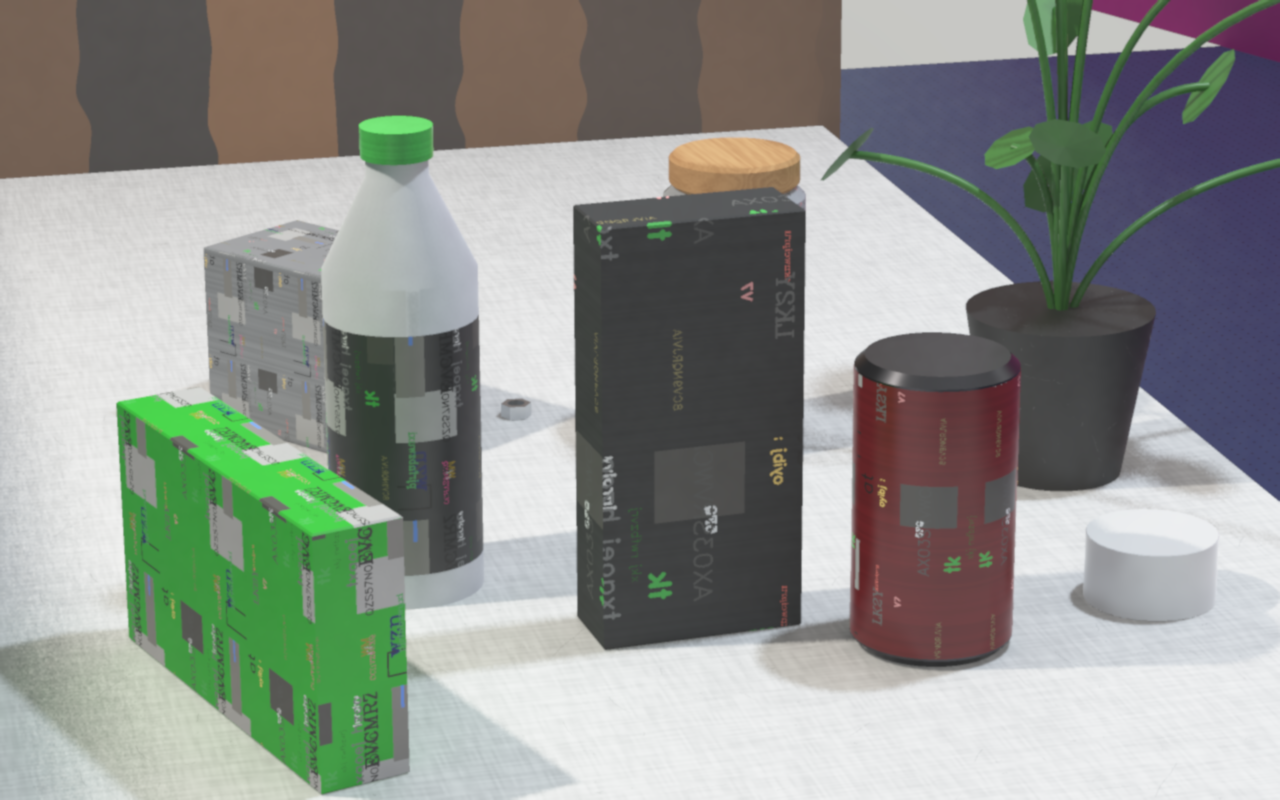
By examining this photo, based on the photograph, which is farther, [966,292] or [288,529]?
[966,292]

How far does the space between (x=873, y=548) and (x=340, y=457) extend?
227mm

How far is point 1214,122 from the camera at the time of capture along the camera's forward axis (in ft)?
19.422

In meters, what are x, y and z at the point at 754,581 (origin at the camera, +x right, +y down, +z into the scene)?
(0.047, 0.074, 1.424)

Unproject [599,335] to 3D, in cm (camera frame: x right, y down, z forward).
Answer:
(-1.6, -2.5, 137.2)

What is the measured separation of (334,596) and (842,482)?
39.6cm

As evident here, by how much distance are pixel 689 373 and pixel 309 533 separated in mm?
201

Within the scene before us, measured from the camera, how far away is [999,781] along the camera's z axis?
1.292 m

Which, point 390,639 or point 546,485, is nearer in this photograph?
point 390,639

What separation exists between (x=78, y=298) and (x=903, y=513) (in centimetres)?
65.7

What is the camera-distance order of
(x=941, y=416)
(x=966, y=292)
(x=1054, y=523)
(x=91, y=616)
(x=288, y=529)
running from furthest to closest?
1. (x=966, y=292)
2. (x=1054, y=523)
3. (x=91, y=616)
4. (x=941, y=416)
5. (x=288, y=529)

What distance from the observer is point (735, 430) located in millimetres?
1400

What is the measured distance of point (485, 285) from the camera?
1.900 m

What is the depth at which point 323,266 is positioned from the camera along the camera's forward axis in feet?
4.713

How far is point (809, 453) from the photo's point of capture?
163.8cm

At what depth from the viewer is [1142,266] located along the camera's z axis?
16.746ft

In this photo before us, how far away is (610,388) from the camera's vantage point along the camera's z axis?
137.7 centimetres

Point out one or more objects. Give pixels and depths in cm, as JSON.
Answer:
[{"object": "cylinder", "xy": [1150, 565], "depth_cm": 143.1}]
